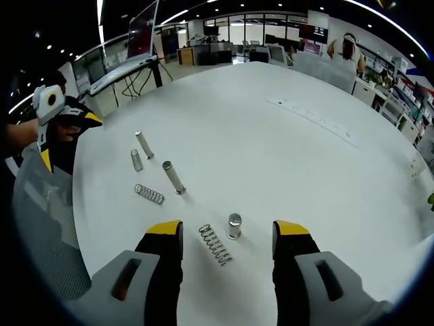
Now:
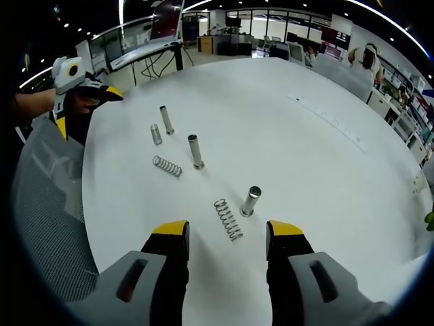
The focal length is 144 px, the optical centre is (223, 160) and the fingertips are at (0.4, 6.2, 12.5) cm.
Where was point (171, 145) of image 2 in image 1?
[152, 171]
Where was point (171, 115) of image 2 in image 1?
[151, 138]
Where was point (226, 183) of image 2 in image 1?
[209, 206]
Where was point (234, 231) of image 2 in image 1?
[223, 256]
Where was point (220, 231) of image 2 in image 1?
[208, 257]
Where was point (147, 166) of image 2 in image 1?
[131, 194]
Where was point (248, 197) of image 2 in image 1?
[229, 224]
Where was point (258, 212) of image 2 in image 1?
[245, 234]
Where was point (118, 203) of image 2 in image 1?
[108, 233]
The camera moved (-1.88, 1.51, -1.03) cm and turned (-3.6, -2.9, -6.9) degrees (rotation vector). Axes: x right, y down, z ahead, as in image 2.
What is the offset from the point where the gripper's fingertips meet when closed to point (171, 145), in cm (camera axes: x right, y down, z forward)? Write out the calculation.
Same point in image 1: (152, 171)
Lens distortion: too large to triangulate
Estimated depth ~ 24.0 cm
Right of the camera ~ -8.9 cm
Down from the camera ~ -2.5 cm
From the fingertips = (right, down, depth) - fingertips = (-8.9, -2.5, 24.0) - (0.4, 6.2, 12.5) = (-9.3, -8.7, 11.5) cm
Is that point where the fingertips would close? no
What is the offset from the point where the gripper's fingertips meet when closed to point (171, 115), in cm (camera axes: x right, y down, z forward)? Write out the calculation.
Same point in image 1: (151, 138)
Lens distortion: small
With the camera's turn undone = (151, 138) rotated by (3.6, 2.9, 6.9) degrees = (163, 121)
Parallax in x = 163 - 171 = -8 px, too small to triangulate
Estimated depth ~ 30.0 cm
Right of the camera ~ -11.5 cm
Down from the camera ~ -10.0 cm
From the fingertips = (right, down, depth) - fingertips = (-11.5, -10.0, 30.0) - (0.4, 6.2, 12.5) = (-11.9, -16.2, 17.5) cm
Is that point where the fingertips would close? no
